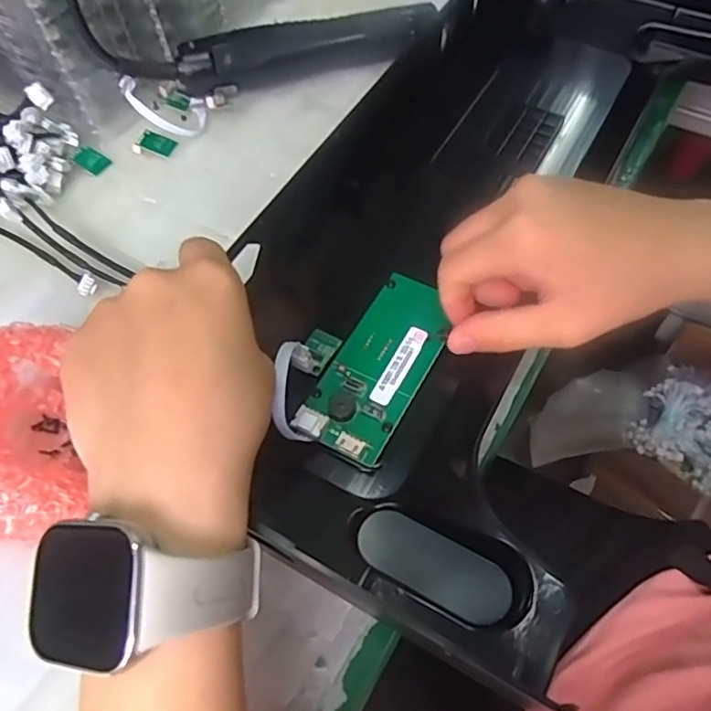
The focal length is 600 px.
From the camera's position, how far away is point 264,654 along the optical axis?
24.2cm

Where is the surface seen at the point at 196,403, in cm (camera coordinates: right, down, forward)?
(-5.3, 1.6, 20.1)

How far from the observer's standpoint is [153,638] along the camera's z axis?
0.529ft

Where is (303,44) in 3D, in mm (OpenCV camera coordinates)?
(-38, -229, 441)

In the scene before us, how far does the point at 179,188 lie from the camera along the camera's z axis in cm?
40.4

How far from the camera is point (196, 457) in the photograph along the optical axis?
0.628ft

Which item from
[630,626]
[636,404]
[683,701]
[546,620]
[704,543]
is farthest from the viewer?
[636,404]

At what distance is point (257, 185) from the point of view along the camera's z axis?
0.40 m

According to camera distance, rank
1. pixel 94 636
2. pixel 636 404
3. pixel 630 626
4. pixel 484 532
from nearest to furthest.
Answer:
pixel 94 636, pixel 484 532, pixel 630 626, pixel 636 404

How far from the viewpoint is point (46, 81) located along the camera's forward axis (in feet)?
1.34

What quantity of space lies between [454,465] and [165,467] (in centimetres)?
14.7

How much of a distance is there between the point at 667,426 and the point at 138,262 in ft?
2.59

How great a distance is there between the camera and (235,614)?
0.593 feet

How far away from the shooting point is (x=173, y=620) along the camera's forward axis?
16.4 centimetres

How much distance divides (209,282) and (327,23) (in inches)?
12.13

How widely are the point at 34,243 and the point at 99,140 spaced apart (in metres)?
0.10

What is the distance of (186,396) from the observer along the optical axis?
201 millimetres

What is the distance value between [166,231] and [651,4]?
0.40 metres

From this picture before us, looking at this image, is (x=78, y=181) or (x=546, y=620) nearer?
(x=546, y=620)

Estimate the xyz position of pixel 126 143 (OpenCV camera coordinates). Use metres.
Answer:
(-0.164, -0.152, 0.429)

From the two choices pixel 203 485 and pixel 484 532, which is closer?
pixel 203 485

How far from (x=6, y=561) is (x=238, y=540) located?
6.14 inches

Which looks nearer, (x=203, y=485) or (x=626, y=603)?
(x=203, y=485)
